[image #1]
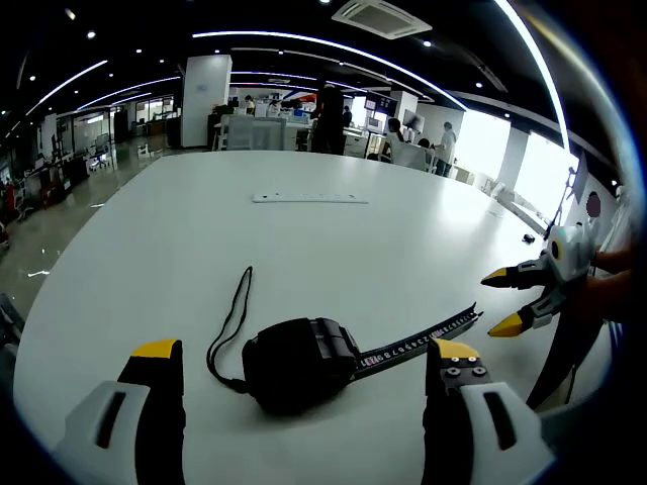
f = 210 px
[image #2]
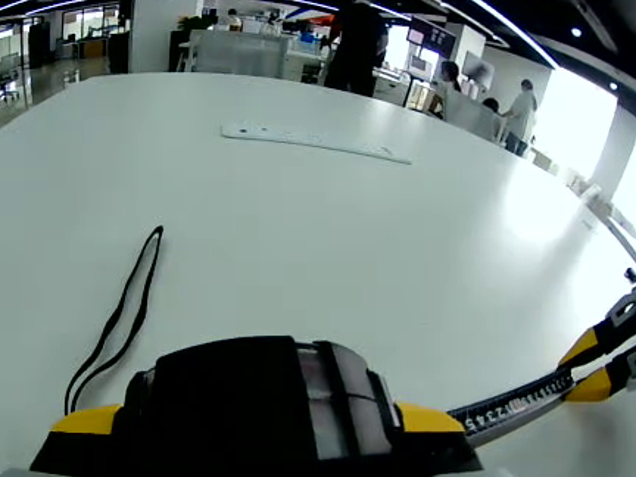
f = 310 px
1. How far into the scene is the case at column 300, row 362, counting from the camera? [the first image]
0.11m from the camera.
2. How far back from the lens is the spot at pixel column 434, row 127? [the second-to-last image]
It's 4.88m away.
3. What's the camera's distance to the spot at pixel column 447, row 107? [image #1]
The spot at pixel column 447, row 107 sits about 4.35m away.
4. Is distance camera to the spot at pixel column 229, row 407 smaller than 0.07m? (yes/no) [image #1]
No.
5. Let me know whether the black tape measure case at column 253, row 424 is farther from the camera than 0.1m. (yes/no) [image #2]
No.
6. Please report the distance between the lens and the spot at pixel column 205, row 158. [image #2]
Estimated at 0.32m.
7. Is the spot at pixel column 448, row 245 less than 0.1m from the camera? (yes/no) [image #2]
No.
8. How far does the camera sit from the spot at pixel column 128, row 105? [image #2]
About 0.45m.
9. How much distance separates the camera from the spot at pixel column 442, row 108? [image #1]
Looks like 4.49m.
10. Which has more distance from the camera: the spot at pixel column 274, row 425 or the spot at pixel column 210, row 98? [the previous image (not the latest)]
That's the spot at pixel column 210, row 98.
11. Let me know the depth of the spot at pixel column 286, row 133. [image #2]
About 0.44m.
